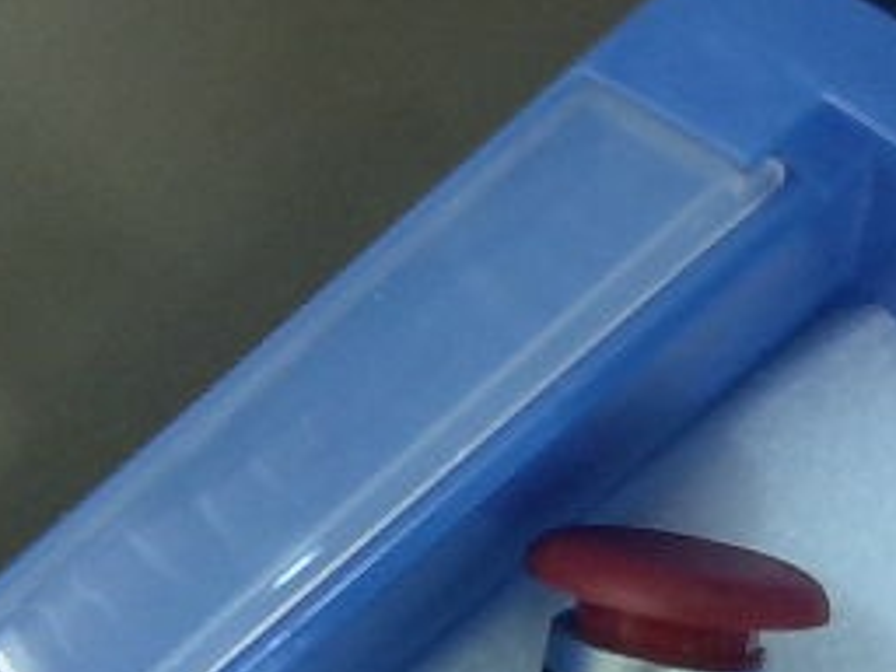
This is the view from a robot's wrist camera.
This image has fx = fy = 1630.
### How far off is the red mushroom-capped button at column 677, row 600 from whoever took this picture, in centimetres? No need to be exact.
20 cm.

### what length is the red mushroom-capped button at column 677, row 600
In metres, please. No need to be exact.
0.03 m.

